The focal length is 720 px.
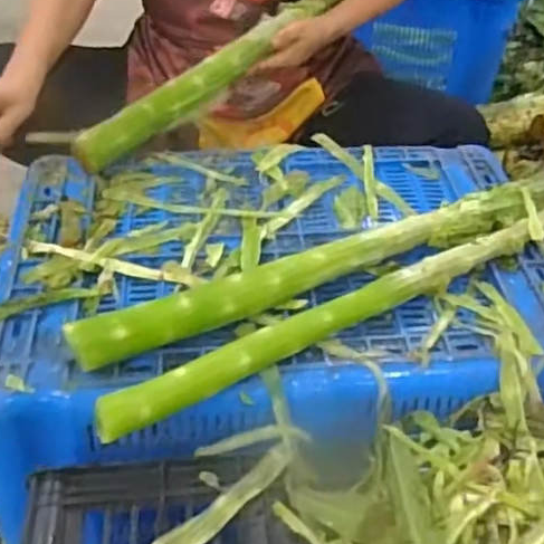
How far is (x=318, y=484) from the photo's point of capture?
23.33 inches

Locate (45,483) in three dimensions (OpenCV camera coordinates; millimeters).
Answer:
(-181, 169, 594)

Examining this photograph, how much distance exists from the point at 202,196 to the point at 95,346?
0.283 m

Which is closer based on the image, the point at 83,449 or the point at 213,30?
the point at 83,449

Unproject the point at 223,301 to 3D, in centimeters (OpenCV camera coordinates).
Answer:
(-4.3, 2.7, 66.6)

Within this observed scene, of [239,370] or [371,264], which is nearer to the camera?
[239,370]

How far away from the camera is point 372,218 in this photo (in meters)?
0.811

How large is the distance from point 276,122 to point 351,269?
473 millimetres

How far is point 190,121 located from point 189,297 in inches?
20.77

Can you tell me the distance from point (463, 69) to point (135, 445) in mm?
1180

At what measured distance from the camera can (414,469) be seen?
1.890 feet

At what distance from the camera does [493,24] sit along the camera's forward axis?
57.60 inches

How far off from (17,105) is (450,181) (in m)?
0.542

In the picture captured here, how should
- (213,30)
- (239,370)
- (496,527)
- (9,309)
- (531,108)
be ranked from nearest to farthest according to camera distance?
1. (496,527)
2. (239,370)
3. (9,309)
4. (213,30)
5. (531,108)

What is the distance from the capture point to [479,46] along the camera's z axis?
1494 millimetres

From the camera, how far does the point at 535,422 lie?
2.052 ft

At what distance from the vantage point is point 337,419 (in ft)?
2.075

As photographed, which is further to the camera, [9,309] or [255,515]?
[9,309]

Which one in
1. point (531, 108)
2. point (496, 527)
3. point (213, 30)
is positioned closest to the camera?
point (496, 527)

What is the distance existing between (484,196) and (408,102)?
1.159 feet

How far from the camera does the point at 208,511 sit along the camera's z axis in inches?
22.81

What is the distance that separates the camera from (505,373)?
25.61 inches

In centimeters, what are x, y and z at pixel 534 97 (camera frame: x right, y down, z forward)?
(54.8, -36.4, 147.3)
